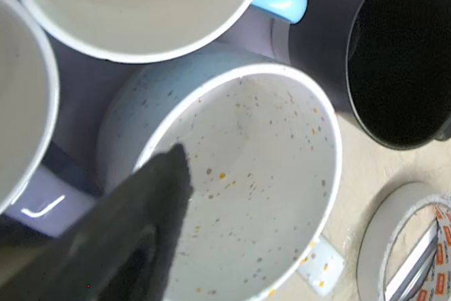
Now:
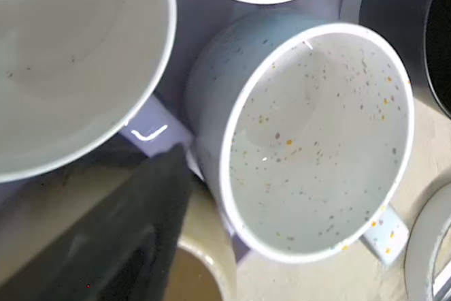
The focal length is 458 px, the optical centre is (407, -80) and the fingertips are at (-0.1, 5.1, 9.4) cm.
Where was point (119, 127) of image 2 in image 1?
[6, 207]
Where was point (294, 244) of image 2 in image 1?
[216, 298]
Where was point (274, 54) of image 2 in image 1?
[178, 108]
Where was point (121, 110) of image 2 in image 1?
[8, 186]
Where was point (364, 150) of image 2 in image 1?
[294, 183]
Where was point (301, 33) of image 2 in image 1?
[209, 80]
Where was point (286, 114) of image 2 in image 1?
[217, 148]
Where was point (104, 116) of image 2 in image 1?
out of view
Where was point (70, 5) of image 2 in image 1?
out of view
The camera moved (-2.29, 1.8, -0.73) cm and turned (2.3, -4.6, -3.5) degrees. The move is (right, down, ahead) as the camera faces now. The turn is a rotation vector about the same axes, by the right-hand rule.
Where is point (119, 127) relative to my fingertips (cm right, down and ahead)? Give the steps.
Same point in image 1: (6, 207)
Lens distortion: small
Without the rotation = (6, 207) rotated by (-2.3, 4.6, 3.5) degrees = (42, 190)
Disparity in x = 42 − 119 = -77 px
Pixels from centre = 42 − 407 = -365 px
Depth = (focal length × move right − pixels from centre × move ahead) / disparity = (458 × (-2.29) − (-365) × (-0.73)) / (-77) = (-1048.82 − 266.45) / (-77) = -1315.27 / (-77) = 17.1 cm
Right of the camera ≈ -10.7 cm
Down from the camera ≈ 7.3 cm
From the fingertips = (right, down, depth) − fingertips = (-10.7, 7.3, 17.1) − (-0.1, 5.1, 9.4) = (-10.6, 2.2, 7.7) cm
Between the fingers? no
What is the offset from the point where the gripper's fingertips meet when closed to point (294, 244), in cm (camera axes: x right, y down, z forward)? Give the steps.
Same point in image 1: (216, 298)
Lens distortion: small
Without the rotation = (216, 298) rotated by (-2.3, 4.6, 3.5) degrees = (229, 306)
Disparity in x = 229 − 294 = -65 px
Pixels from centre = 229 − 407 = -178 px
Depth = (focal length × move right − pixels from centre × move ahead) / disparity = (458 × (-2.29) − (-178) × (-0.73)) / (-65) = (-1048.82 − 129.94) / (-65) = -1178.76 / (-65) = 18.1 cm
Right of the camera ≈ -4.4 cm
Down from the camera ≈ 12.0 cm
From the fingertips = (right, down, depth) − fingertips = (-4.4, 12.0, 18.1) − (-0.1, 5.1, 9.4) = (-4.3, 6.9, 8.7) cm
Between the fingers? no
